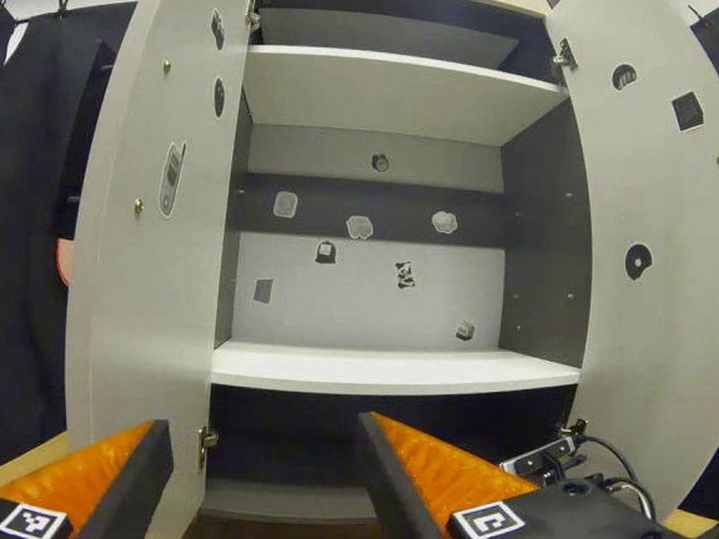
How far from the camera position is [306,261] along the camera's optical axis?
2.444 feet

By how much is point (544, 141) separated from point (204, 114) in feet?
1.868

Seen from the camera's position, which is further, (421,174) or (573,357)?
(421,174)

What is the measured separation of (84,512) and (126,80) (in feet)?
0.679

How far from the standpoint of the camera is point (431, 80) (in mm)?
550

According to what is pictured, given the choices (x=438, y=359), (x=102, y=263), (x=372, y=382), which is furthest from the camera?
(x=438, y=359)

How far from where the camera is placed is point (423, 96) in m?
0.602

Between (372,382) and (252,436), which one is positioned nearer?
(372,382)

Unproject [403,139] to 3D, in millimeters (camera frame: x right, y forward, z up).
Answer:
(97, 752, 287)

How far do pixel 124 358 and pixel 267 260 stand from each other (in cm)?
56.0

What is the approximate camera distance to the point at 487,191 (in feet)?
2.568

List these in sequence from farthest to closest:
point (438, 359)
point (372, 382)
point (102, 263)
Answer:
point (438, 359) → point (372, 382) → point (102, 263)

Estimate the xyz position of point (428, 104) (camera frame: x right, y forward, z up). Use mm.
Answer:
(132, 627, 312)

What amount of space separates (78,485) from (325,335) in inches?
26.92

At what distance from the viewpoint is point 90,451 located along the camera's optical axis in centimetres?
10.0

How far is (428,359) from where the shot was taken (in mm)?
639

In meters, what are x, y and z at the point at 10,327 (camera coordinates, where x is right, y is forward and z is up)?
(-0.881, 0.736, -0.198)

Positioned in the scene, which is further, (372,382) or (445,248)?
(445,248)

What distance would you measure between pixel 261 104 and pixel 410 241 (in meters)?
0.401

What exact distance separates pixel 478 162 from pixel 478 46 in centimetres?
27.1

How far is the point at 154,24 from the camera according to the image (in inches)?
6.29

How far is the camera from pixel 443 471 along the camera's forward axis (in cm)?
11.1

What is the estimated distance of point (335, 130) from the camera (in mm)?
736
